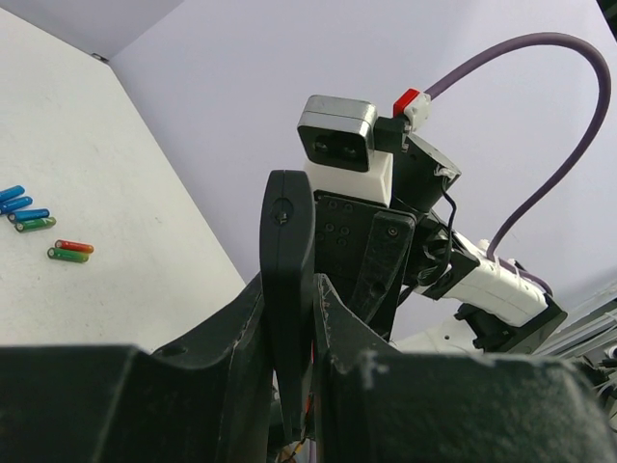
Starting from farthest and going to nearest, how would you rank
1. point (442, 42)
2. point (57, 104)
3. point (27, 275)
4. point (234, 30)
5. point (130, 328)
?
point (234, 30) > point (442, 42) > point (57, 104) > point (130, 328) > point (27, 275)

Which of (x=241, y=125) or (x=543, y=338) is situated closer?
(x=543, y=338)

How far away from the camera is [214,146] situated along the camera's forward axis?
835 mm

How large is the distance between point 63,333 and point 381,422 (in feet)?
1.34

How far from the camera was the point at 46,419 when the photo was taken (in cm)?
3.0

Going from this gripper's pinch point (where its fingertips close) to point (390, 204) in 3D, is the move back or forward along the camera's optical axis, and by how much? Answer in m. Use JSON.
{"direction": "forward", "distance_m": 0.142}

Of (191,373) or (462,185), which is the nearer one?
(191,373)

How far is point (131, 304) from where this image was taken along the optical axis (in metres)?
0.46

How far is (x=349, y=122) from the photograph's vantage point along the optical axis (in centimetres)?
21.0

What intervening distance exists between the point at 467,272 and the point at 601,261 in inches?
23.73

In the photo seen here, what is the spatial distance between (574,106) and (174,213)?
0.80 m

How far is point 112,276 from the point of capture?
0.46 m

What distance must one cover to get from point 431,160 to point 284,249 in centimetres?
21.2

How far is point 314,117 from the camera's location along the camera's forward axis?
218 mm

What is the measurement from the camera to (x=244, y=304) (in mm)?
106

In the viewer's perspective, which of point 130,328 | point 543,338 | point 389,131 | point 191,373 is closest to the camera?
point 191,373

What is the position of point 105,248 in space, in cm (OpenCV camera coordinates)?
(-25.4, 1.6, 47.5)

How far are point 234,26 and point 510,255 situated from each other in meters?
0.76

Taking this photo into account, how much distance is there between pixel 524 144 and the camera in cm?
75.4

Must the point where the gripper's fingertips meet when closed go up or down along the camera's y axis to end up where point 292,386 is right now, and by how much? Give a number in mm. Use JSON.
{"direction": "down", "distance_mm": 33}

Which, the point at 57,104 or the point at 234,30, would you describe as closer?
the point at 57,104

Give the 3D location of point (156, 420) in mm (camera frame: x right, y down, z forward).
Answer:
(-17, 21, 42)

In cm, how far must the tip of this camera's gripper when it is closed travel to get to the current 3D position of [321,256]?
10.1

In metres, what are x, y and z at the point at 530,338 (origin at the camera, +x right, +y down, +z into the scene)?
(0.283, 0.129, 0.473)

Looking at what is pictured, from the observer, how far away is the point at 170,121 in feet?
2.77

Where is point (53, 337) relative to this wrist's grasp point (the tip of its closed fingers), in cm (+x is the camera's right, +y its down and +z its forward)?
(-22.6, 7.6, 19.3)

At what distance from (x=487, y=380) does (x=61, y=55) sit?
824mm
